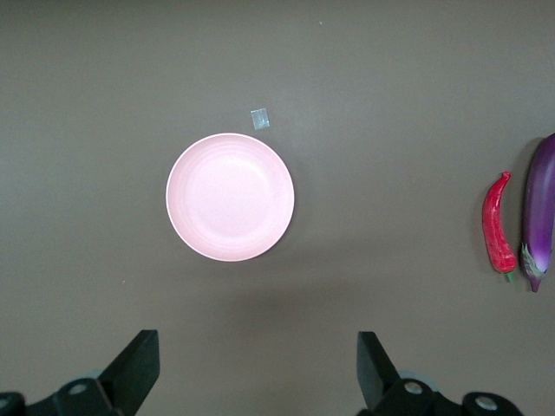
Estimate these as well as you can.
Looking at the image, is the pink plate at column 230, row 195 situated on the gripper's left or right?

For the pink plate at column 230, row 195, it's left.

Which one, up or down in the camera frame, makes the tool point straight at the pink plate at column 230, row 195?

Head up to aim at the pink plate at column 230, row 195.

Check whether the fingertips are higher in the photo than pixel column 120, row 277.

No.

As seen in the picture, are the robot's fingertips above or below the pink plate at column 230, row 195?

The robot's fingertips appear below the pink plate at column 230, row 195 in the picture.

